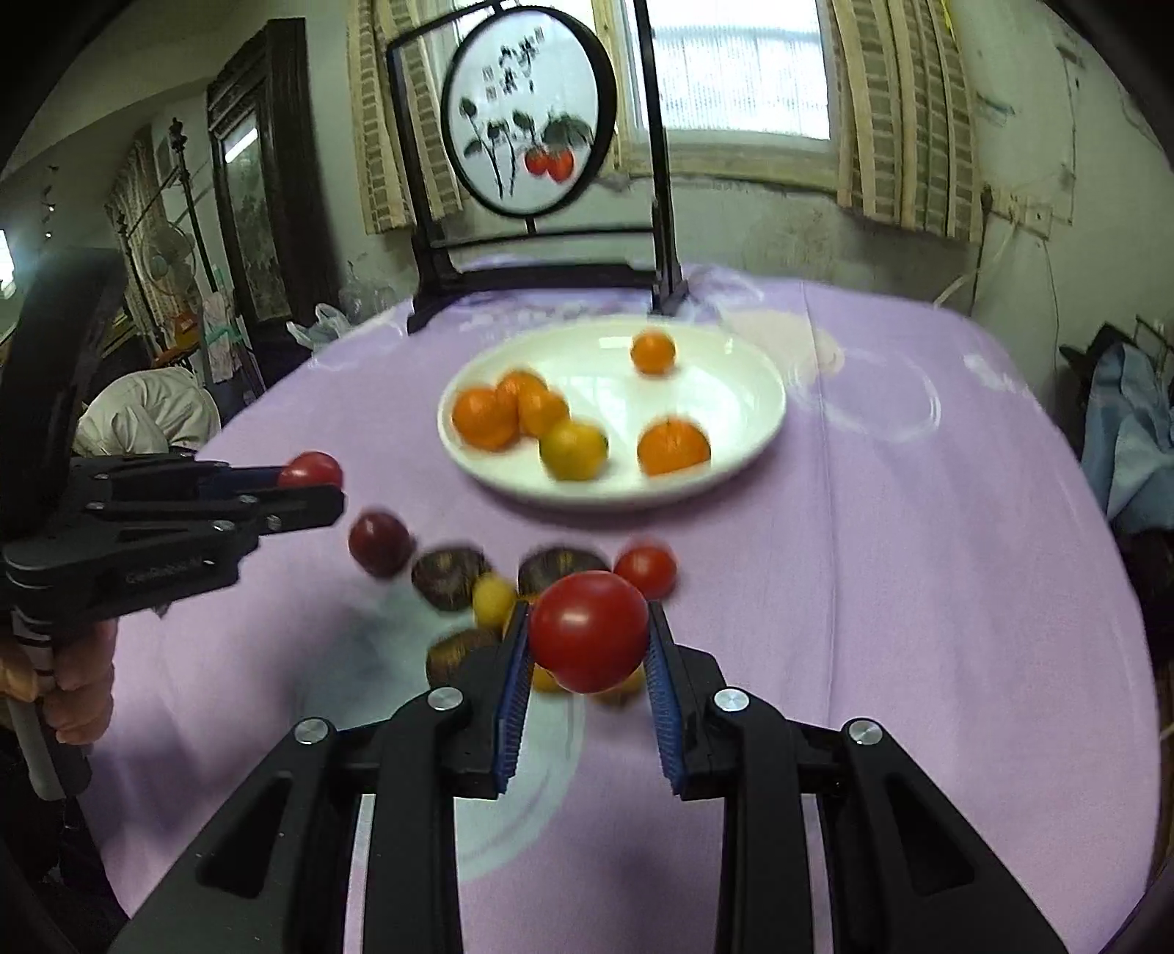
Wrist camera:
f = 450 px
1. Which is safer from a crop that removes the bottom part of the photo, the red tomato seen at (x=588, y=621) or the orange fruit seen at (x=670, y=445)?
the orange fruit
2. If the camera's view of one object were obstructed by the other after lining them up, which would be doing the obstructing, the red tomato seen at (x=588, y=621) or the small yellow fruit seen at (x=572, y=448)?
the red tomato
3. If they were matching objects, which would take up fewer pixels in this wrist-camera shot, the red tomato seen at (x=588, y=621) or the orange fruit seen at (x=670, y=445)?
the orange fruit
